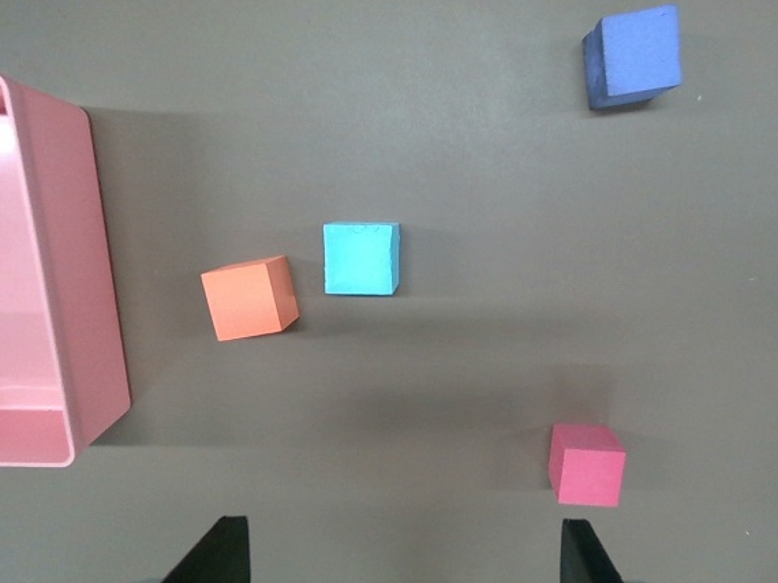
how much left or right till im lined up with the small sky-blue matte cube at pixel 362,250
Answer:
Left: 0.057 m.
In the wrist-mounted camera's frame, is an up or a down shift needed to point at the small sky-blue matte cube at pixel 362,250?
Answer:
Up.
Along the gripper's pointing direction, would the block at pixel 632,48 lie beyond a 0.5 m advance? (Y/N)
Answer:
N.
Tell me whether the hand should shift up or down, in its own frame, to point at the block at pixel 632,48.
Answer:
Up.
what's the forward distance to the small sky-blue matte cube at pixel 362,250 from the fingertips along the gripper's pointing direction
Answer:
0.297 m.
